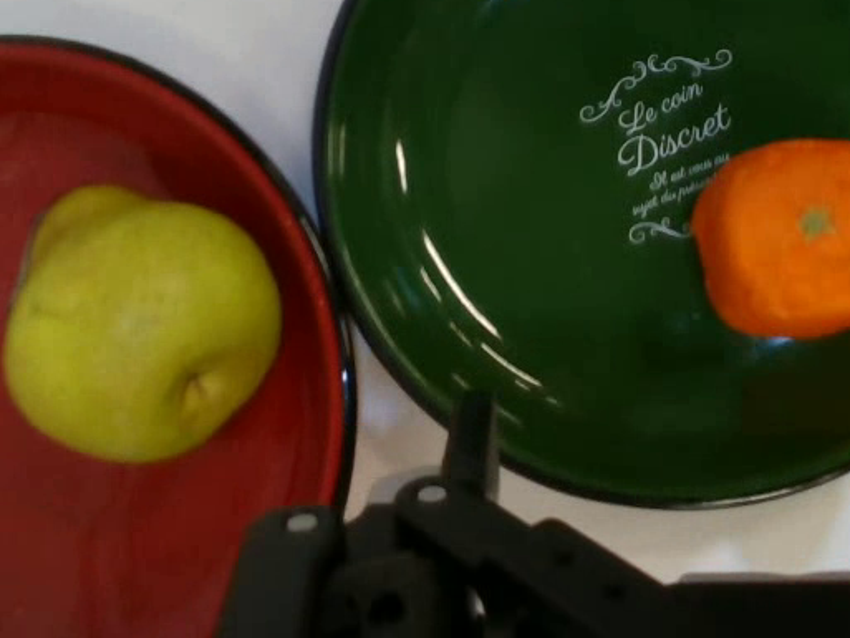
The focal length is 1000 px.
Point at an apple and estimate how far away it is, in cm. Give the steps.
Location: (140, 320)
Opposite edges: (114, 461), (174, 202)
Span in pixels = √((174 − 114)² + (461 − 202)²) = 266 px
Real span ≈ 7.9 cm
Distance from the camera = focal length × real span / span in pixels = 1000 × 7.9 / 266 = 29.7 cm
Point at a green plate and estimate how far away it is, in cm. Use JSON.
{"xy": [497, 174], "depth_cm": 34.3}
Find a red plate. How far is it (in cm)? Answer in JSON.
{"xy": [100, 572], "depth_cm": 34.1}
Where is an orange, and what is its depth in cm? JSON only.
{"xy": [807, 237], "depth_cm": 28.3}
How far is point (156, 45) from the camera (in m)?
0.362
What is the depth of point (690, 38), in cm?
34.2
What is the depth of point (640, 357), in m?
0.331
